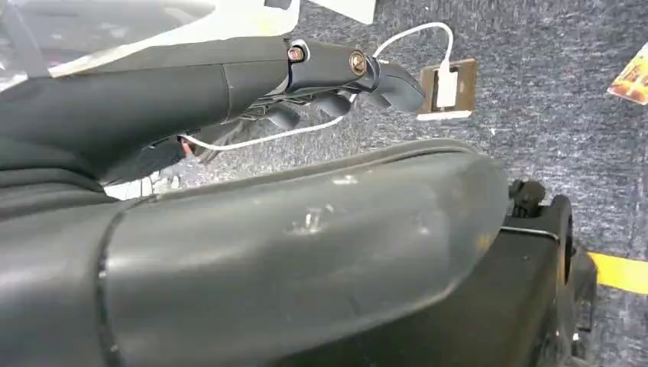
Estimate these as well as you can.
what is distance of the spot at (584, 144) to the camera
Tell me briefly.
34.7 cm or so.
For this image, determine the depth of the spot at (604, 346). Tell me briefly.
Depth: 30.2 cm.
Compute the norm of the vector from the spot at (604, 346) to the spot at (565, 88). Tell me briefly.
Roughly 26.8 cm in a straight line.
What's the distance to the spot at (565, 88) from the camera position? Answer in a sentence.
I'd say 37.1 cm.
